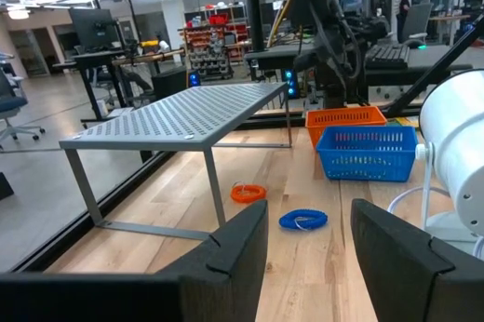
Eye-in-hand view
end effector advance needed to reach the grey perforated stand seen at (182, 123) (mm): 292
the grey perforated stand seen at (182, 123) lateral offset from jaws (mm; use signs: + is right): -144
